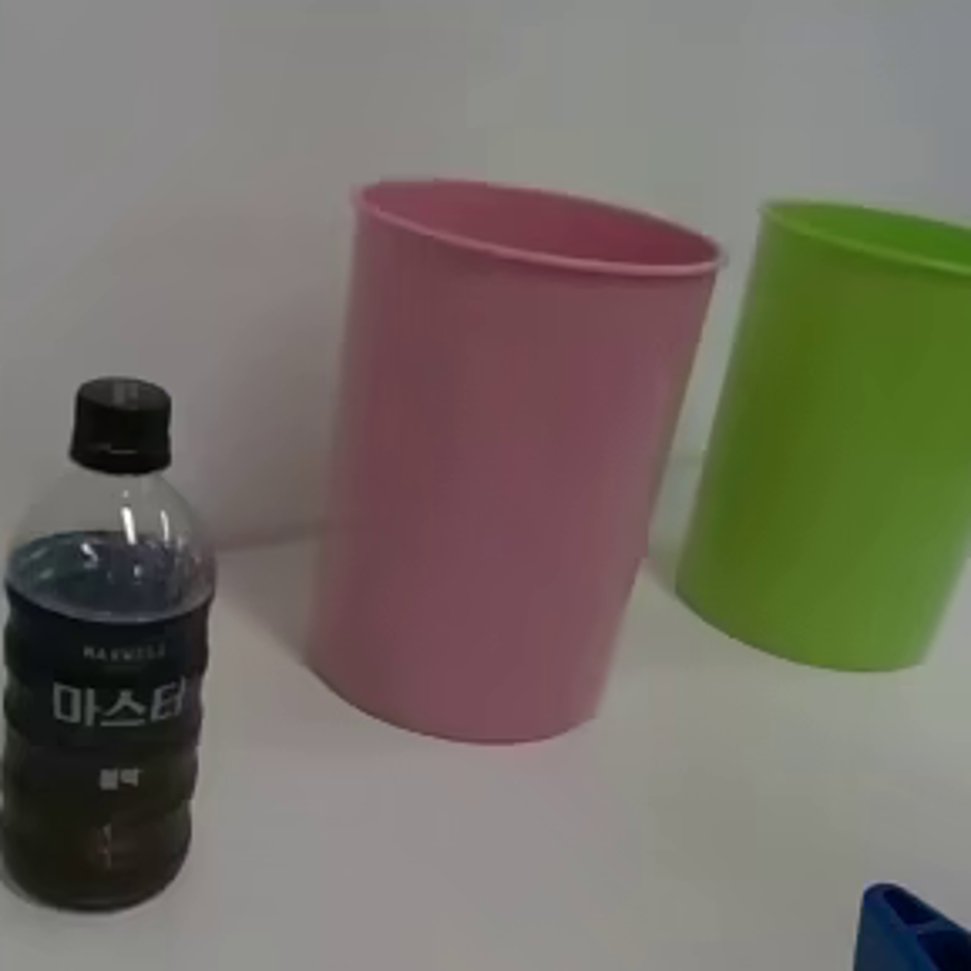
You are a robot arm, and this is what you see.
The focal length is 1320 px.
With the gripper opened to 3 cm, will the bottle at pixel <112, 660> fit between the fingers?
No.
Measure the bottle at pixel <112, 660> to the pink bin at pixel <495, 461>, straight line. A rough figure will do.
Around 20 cm, point to point.
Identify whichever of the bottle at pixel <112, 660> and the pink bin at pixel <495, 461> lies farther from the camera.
It would be the pink bin.
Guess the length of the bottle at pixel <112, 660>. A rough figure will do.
19 cm or so.
